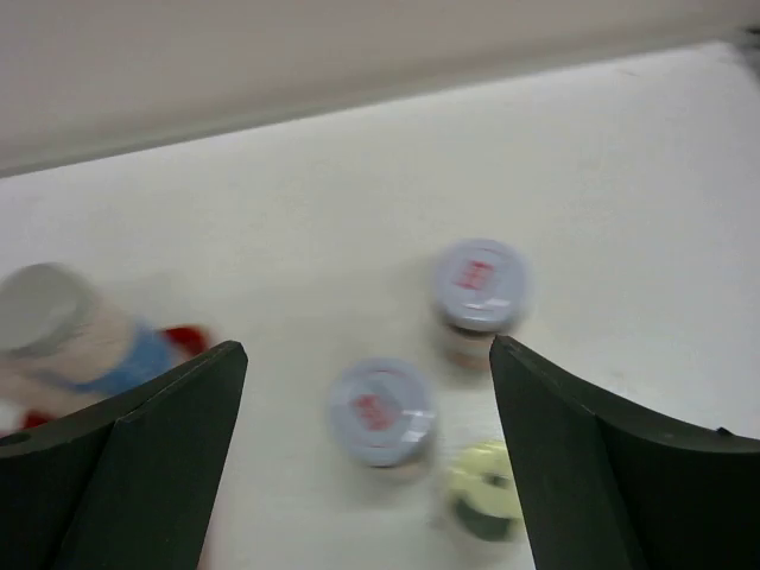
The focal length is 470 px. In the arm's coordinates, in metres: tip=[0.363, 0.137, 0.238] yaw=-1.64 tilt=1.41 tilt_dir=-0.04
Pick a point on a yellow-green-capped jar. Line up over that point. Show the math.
Yellow-green-capped jar: pixel (487, 492)
Spot straight below the gripper: (413, 439)
Error right in the image ≈ 0.036 m
Error up in the image ≈ -0.030 m
Image right, in the arm's axes = (cos(yaw), sin(yaw)) = (cos(-1.64), sin(-1.64)) = (-0.069, -0.998)
Image up, in the arm's axes = (-sin(yaw), cos(yaw)) = (0.998, -0.069)
Move = error right × image right + error up × image up = 0.036 × (-0.069, -0.998) + (-0.030) × (0.998, -0.069) = (-0.032, -0.034) m
Target = tip + move = (0.363, 0.137) + (-0.032, -0.034) = (0.331, 0.103) m
Length of the move = √((-0.032)² + (-0.034)²) = 0.047 m
Lined up already (within 0.02 m)? 0.047 ≥ 0.02, so no
